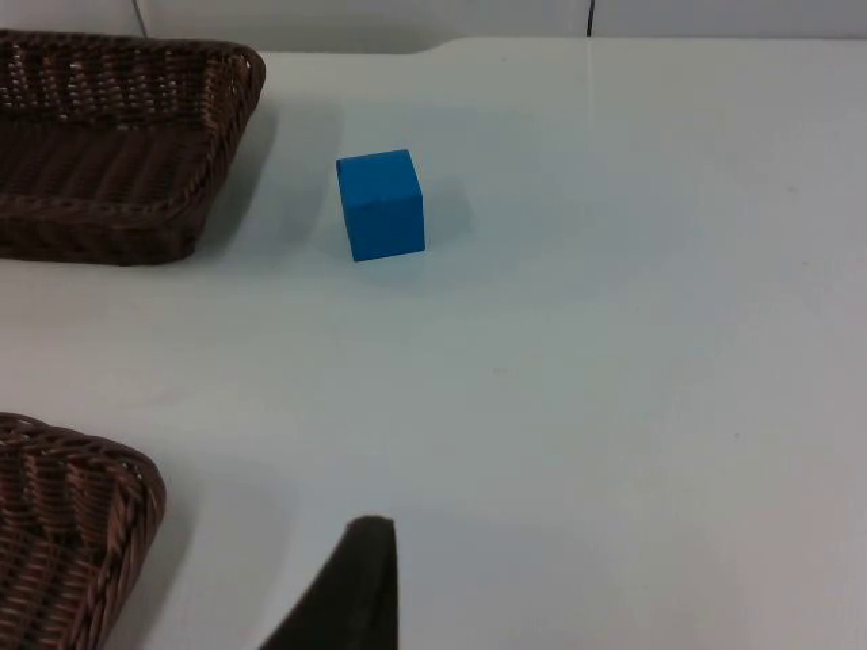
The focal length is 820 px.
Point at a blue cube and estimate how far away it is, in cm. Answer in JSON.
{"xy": [381, 190], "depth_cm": 51.8}
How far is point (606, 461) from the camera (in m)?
0.444
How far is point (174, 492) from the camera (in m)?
0.440
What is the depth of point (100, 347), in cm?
50.7
